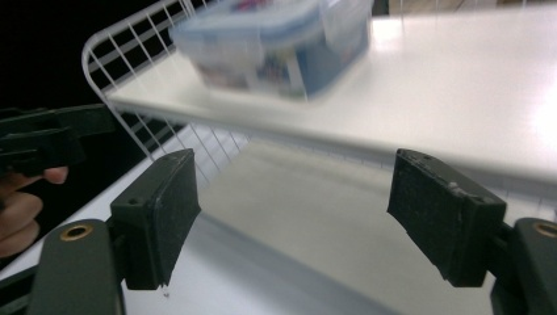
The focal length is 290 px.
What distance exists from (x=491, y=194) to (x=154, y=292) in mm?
374

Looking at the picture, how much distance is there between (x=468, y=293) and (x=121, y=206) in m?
0.28

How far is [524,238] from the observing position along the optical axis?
61 mm

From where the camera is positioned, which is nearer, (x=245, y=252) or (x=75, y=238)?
(x=75, y=238)

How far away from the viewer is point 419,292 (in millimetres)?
246

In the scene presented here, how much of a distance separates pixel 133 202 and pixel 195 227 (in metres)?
0.35

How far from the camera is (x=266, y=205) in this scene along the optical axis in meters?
0.37

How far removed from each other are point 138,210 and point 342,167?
337 mm

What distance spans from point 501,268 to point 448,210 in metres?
0.02

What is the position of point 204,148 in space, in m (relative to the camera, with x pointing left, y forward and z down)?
(0.142, 0.550, -0.016)

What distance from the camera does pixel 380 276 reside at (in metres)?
0.27

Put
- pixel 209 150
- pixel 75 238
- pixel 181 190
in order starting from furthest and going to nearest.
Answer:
pixel 209 150, pixel 181 190, pixel 75 238

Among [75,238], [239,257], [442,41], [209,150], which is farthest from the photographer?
[209,150]

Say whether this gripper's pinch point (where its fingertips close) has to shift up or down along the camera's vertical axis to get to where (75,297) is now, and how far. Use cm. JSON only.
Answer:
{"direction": "down", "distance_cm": 1.8}

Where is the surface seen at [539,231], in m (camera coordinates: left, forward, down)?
(-0.058, 0.063, 0.016)

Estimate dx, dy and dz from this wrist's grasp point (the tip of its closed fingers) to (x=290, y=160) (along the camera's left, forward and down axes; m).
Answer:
(-0.010, 0.313, -0.001)

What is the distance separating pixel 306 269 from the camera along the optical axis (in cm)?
30.7

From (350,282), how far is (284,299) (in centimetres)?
7.0

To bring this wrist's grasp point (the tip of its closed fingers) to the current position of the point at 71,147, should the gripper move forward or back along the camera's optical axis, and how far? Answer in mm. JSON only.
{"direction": "forward", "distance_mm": 77}

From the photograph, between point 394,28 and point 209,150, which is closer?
point 394,28

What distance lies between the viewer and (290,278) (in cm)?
30.4

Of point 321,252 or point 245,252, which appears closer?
point 321,252

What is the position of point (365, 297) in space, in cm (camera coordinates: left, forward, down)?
(-8.2, 26.4, 13.0)

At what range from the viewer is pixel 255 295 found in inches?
11.90

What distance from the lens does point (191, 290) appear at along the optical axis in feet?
1.08

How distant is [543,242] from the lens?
6.0 cm

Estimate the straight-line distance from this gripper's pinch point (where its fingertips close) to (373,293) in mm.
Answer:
202
